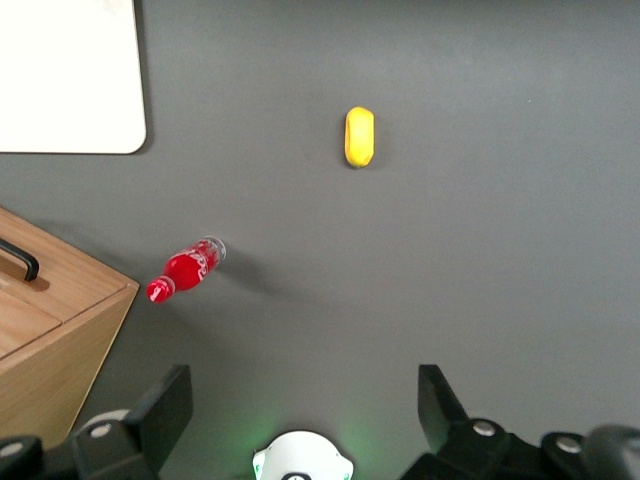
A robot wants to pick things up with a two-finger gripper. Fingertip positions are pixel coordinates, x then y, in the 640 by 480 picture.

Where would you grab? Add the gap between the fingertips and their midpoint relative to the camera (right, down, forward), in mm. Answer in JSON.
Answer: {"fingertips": [[153, 269], [179, 298]], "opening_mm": 50, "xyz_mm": [-202, 56, 492]}

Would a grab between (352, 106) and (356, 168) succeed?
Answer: Yes

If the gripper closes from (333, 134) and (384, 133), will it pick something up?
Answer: Yes

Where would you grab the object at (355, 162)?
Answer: [[338, 138], [379, 137]]

